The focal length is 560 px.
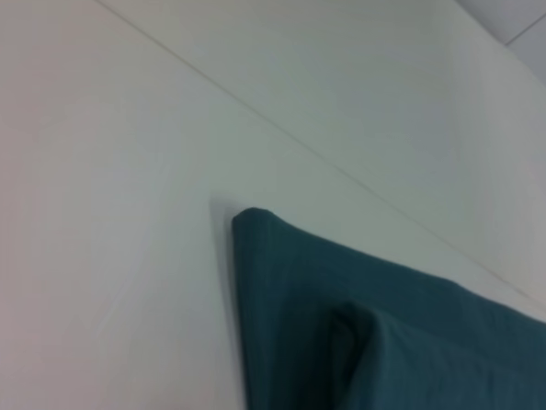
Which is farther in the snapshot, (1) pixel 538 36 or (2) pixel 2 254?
(1) pixel 538 36

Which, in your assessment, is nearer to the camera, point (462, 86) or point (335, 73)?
point (335, 73)

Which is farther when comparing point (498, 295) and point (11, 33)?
point (498, 295)

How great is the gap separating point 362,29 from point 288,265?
0.34 metres

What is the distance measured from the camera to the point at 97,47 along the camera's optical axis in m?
0.27

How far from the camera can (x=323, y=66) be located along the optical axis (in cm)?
43.5

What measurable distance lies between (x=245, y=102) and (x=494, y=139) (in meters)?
0.39

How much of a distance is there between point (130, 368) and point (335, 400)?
0.09 m

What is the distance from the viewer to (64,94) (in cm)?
24.3

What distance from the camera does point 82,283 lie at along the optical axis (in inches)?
7.87

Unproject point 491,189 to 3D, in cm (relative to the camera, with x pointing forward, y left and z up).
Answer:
(53.3, -20.4, 1.4)

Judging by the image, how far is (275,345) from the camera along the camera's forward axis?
240 millimetres

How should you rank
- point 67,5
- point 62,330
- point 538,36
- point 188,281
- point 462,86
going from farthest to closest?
1. point 538,36
2. point 462,86
3. point 67,5
4. point 188,281
5. point 62,330

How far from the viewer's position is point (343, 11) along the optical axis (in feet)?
1.73

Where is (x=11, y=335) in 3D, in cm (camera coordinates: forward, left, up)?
(17.4, 8.2, -4.1)

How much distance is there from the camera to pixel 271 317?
24.7cm

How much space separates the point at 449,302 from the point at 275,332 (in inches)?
6.44

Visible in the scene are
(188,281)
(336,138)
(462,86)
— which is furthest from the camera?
(462,86)

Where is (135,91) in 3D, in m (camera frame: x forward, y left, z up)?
(0.274, 0.067, 0.056)

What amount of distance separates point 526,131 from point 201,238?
60.7 centimetres

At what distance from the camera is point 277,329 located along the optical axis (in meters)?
0.25

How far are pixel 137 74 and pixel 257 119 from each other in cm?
8.0

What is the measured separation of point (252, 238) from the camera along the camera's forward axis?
0.854 ft
